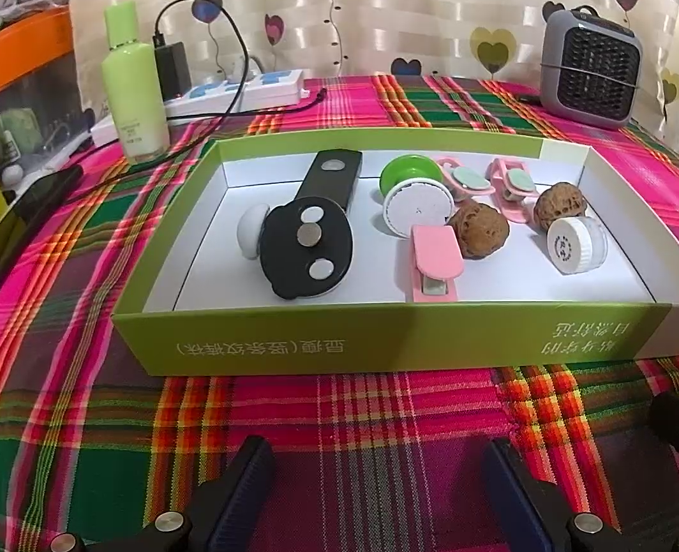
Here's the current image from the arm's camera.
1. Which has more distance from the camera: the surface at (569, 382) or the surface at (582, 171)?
surface at (582, 171)
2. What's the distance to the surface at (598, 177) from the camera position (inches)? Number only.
8
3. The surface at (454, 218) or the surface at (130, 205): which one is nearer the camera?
surface at (454, 218)
